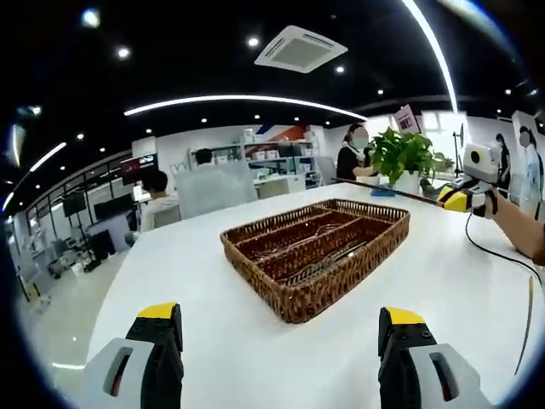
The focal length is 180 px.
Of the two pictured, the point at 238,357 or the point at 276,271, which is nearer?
the point at 238,357

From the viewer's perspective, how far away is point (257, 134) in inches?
207.40

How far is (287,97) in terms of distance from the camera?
3571 mm

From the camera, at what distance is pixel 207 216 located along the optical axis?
78.6cm

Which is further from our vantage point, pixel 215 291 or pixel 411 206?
pixel 411 206

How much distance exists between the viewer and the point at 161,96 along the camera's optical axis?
7.114 feet

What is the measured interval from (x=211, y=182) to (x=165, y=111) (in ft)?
12.56

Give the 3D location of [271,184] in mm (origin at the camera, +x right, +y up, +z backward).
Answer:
(-219, 707, -3399)

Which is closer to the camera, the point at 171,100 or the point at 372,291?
the point at 372,291

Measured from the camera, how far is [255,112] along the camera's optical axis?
14.704 ft

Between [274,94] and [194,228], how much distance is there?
13.089 ft

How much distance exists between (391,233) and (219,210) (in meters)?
0.79

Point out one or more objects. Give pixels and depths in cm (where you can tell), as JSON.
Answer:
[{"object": "black cable", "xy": [489, 251]}, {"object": "white table", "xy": [213, 341], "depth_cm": 15.6}, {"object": "potted green plant", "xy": [404, 155], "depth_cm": 55.5}, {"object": "brown wicker cutlery tray", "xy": [255, 228], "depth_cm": 39.9}]

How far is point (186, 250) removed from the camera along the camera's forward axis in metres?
0.41

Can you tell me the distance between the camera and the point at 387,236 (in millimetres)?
258

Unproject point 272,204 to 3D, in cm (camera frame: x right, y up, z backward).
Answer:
(-4.9, 8.0, -83.2)

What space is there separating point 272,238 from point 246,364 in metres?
0.23

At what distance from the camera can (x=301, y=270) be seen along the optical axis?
26.8cm
